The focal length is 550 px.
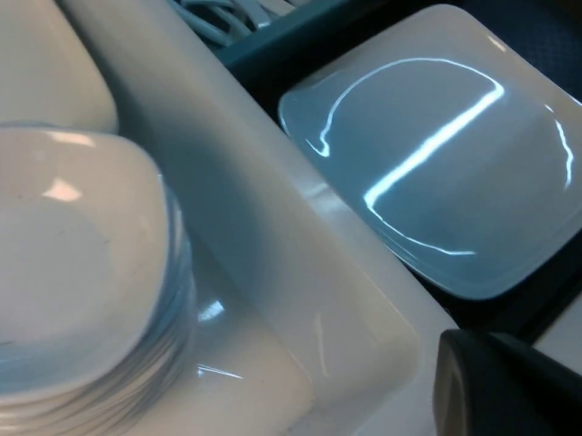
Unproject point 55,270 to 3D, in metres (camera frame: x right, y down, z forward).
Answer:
(-0.106, 0.024, 0.244)

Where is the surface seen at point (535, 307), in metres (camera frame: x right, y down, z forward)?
(0.178, 0.065, 0.405)

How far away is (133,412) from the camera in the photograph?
260 mm

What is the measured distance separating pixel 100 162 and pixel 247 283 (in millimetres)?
149

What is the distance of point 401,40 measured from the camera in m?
0.508

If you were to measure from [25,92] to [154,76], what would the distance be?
90 millimetres

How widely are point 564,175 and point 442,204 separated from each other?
114 millimetres

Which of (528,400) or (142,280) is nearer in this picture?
(528,400)

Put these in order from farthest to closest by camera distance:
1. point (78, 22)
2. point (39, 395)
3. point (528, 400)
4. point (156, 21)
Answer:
point (78, 22), point (156, 21), point (39, 395), point (528, 400)

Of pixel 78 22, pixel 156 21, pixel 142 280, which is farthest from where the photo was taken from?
pixel 78 22

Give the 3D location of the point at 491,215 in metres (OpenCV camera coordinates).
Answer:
(0.157, -0.002, 0.437)

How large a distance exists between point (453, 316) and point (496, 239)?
0.256 ft

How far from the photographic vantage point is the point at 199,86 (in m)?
0.296

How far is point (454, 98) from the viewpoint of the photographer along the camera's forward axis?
19.30 inches

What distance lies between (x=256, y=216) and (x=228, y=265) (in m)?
0.084

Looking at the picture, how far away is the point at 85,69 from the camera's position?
14.24 inches

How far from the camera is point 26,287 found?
23.9 centimetres

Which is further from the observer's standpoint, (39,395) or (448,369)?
(39,395)

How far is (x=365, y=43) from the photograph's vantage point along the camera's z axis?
1.643 feet

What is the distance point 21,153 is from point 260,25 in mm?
291

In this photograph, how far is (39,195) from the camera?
0.845 ft

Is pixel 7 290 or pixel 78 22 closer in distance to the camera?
pixel 7 290

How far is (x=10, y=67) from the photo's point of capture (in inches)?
14.04
